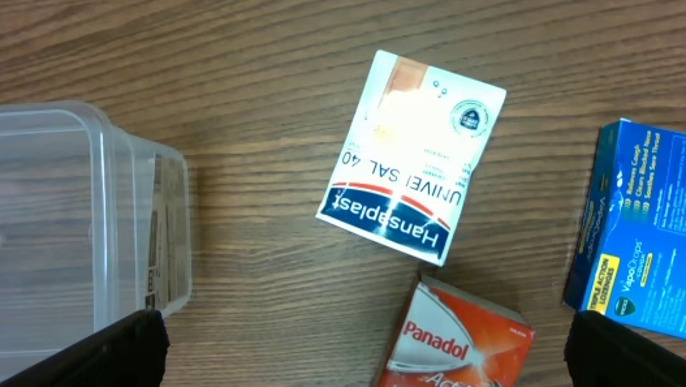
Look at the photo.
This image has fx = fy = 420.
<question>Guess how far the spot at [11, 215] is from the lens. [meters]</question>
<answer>around 0.323 m</answer>
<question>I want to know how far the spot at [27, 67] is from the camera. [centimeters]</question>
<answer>around 32.5 cm</answer>
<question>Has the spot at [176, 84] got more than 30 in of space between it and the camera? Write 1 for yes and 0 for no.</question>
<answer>0</answer>
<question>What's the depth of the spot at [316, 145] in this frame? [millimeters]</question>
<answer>around 289 mm</answer>
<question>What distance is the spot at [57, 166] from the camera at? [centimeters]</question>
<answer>around 31.8 cm</answer>
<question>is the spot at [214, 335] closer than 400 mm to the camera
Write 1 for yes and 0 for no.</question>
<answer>1</answer>
